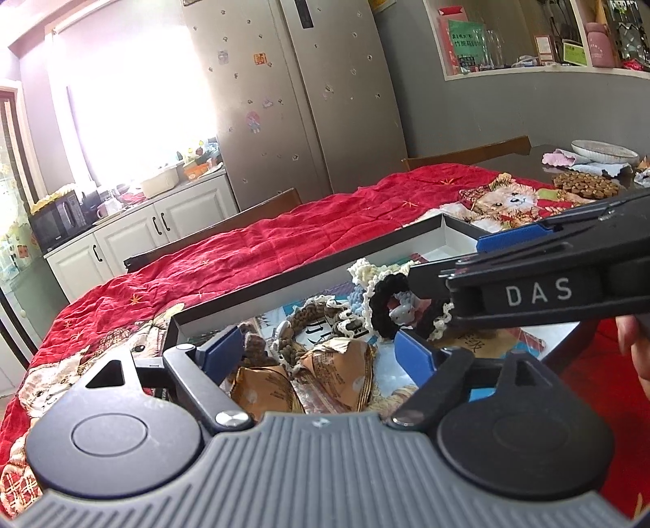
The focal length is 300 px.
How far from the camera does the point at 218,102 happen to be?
1.12m

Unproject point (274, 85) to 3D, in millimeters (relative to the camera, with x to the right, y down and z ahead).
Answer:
(-208, -764, 1175)

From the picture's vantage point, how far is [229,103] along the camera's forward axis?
3.750 ft

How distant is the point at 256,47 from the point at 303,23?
0.842 ft

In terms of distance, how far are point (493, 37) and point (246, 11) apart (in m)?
1.06

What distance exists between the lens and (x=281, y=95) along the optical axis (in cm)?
120.1

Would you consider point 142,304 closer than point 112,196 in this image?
Yes

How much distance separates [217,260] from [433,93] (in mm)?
1266

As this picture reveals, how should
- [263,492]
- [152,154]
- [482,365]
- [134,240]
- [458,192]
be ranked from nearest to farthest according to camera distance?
[263,492] → [482,365] → [458,192] → [134,240] → [152,154]

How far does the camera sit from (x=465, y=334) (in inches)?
7.99

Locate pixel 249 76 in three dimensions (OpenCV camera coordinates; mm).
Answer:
(-315, -792, 1124)

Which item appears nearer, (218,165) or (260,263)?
(260,263)

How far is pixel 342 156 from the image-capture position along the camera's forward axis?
4.552ft

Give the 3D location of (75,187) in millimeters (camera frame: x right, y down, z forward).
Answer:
(-1523, -439, 1369)

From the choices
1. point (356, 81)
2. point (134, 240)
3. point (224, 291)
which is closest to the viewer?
point (224, 291)

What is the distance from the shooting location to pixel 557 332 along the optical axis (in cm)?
16.9

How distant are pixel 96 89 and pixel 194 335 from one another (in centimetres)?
228.9

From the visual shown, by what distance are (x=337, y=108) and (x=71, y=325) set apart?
1333 millimetres

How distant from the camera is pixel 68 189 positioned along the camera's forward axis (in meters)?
1.33

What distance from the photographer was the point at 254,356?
0.21 m

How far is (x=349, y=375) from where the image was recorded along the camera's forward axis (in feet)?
0.58

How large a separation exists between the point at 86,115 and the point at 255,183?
156.6 centimetres

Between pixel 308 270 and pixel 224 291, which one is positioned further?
pixel 224 291
